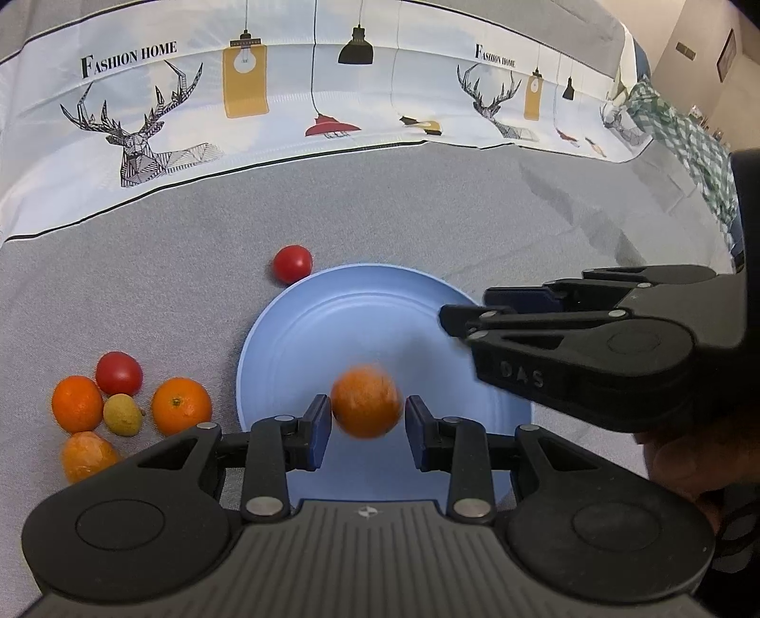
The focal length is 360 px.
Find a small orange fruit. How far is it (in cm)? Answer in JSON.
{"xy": [365, 395], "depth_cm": 14.2}
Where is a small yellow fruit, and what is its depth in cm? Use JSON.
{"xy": [122, 417], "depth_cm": 17.0}
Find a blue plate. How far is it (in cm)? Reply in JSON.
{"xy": [341, 318], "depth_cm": 26.6}
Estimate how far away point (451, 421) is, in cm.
10.4
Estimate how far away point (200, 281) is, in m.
0.26
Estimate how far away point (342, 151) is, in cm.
40.4
